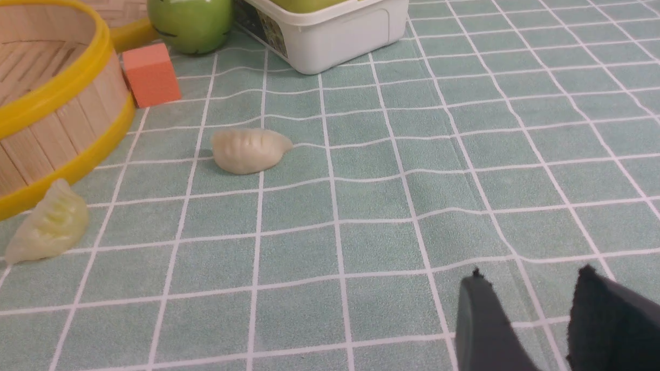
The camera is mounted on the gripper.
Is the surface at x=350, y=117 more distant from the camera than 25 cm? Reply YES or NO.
YES
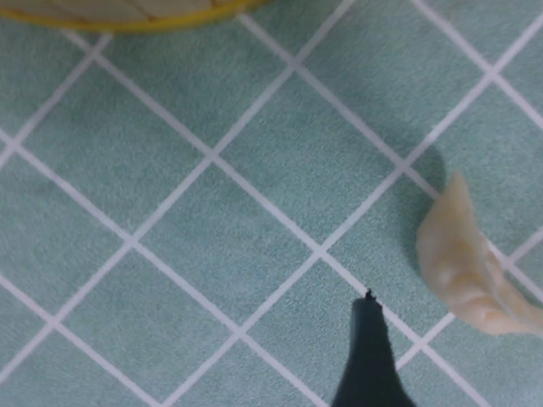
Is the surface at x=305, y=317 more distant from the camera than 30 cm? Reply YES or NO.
NO
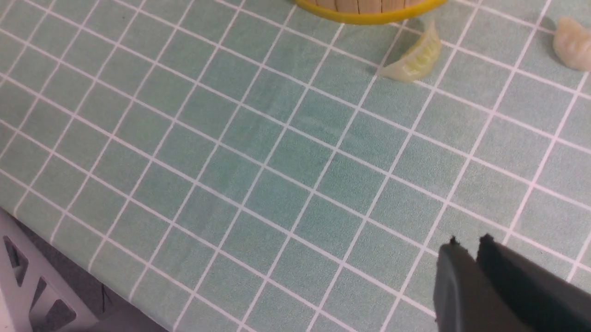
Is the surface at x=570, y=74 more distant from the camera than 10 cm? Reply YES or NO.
YES
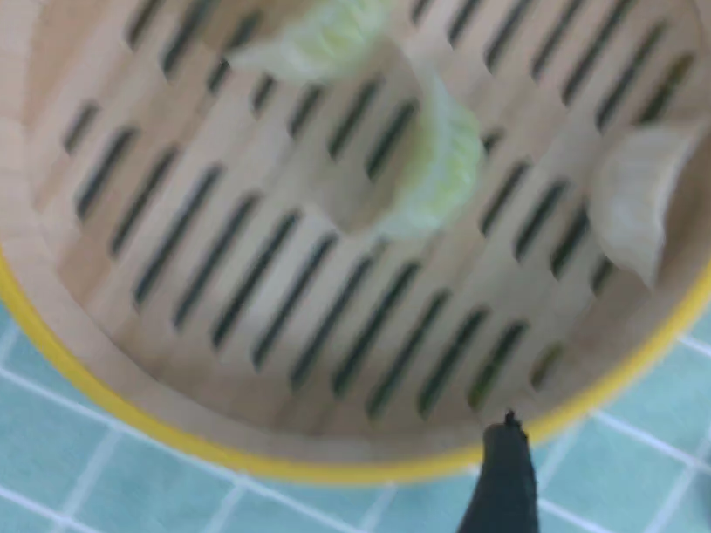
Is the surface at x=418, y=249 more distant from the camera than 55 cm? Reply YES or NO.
NO
